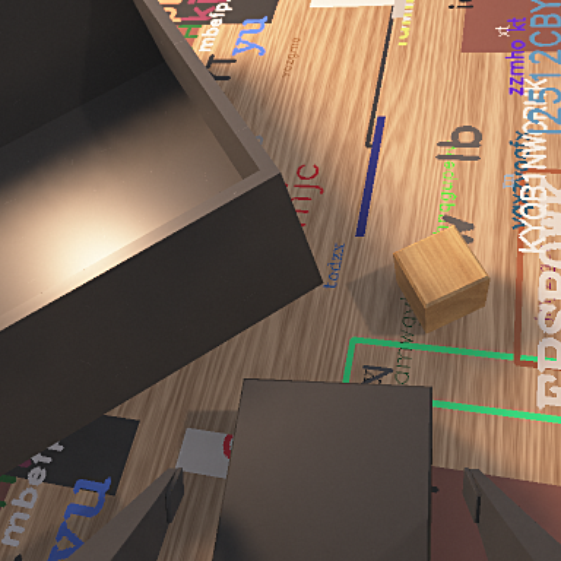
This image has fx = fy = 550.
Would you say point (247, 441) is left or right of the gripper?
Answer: left
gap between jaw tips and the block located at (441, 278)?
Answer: 92mm
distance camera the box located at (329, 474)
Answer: 175mm
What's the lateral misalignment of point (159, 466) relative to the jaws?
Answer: left: 70mm
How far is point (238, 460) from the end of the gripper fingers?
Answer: 30mm
